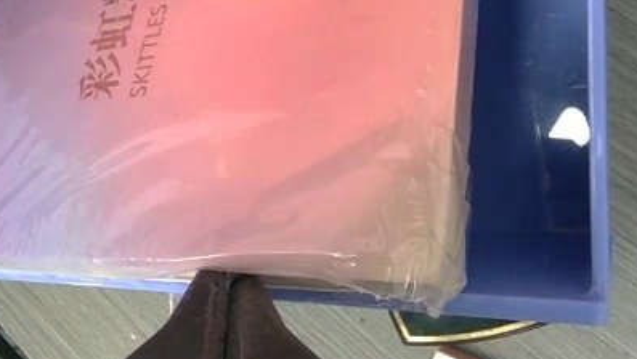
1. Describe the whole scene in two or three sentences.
A flat pink and orange item with a lilac tint, wrapped in clear plastic and printed with Chinese characters and the word SKITTLES, rests in a blue tray on a grey wood-grain surface. A dark gripper reaches in from the bottom edge and meets the edge of the wrapped item. Part of a dark green object with a gold-coloured border shows below the tray.
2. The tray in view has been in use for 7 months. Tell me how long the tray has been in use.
7 months
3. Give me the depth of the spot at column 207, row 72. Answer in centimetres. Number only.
15.8
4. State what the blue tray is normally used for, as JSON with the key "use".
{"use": "holding or organising items"}
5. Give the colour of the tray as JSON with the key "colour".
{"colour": "blue"}
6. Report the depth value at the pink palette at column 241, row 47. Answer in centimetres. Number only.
15.7
